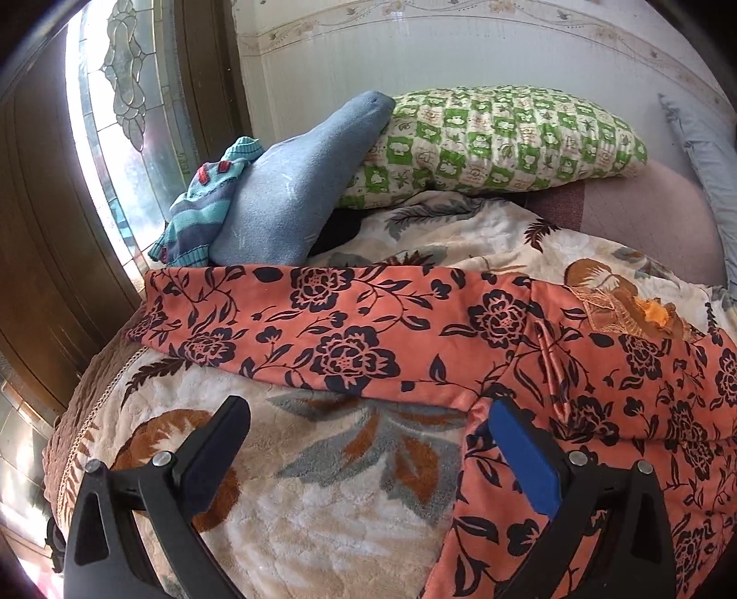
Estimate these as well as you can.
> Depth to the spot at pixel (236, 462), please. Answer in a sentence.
I'd estimate 0.166 metres.
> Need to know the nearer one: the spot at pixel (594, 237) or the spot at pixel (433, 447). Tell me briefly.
The spot at pixel (433, 447), I think.
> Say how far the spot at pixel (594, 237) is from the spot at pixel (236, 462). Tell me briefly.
Estimated: 0.573 metres.
